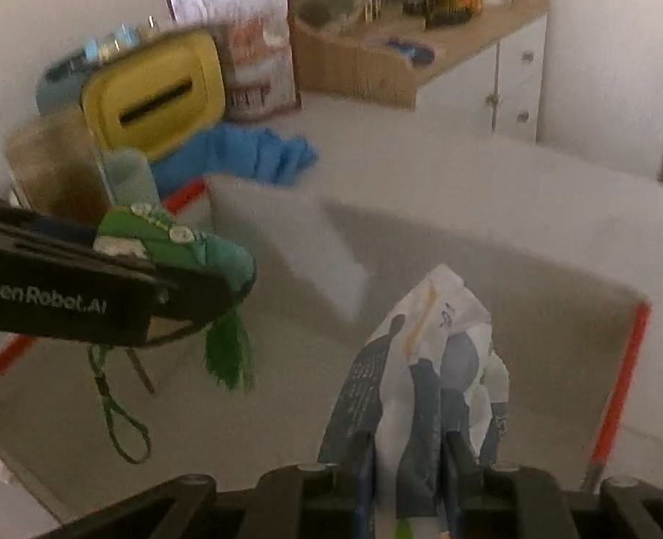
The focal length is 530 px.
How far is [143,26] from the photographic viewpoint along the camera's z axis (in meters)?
0.513

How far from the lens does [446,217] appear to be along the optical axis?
0.464m

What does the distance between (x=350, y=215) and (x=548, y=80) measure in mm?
1016

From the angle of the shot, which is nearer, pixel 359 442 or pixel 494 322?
pixel 359 442

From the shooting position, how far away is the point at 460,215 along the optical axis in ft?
1.522

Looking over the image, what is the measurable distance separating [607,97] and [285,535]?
1.213 metres

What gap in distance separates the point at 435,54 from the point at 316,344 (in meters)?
0.535

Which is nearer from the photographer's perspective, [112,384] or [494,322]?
[494,322]

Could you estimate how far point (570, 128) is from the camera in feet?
3.730

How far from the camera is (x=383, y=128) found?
613mm

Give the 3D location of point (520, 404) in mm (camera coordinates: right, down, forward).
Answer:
(113, 81, 305)

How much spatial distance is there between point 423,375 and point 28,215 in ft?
0.586

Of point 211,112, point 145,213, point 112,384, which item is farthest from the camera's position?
point 211,112

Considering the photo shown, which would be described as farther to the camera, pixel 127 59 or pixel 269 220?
pixel 127 59

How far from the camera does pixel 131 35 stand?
0.502 metres

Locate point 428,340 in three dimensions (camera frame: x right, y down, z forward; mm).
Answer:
(25, 18, 137)

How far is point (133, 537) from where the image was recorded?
0.076m

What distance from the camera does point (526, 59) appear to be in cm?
96.1

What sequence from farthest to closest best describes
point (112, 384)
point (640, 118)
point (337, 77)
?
point (640, 118), point (337, 77), point (112, 384)

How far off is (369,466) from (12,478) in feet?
1.042

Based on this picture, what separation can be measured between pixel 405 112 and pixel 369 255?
38.9 cm

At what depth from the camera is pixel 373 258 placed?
0.308 meters

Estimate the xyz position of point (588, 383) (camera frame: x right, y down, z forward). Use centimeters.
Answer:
(13.8, 6.0, 26.3)
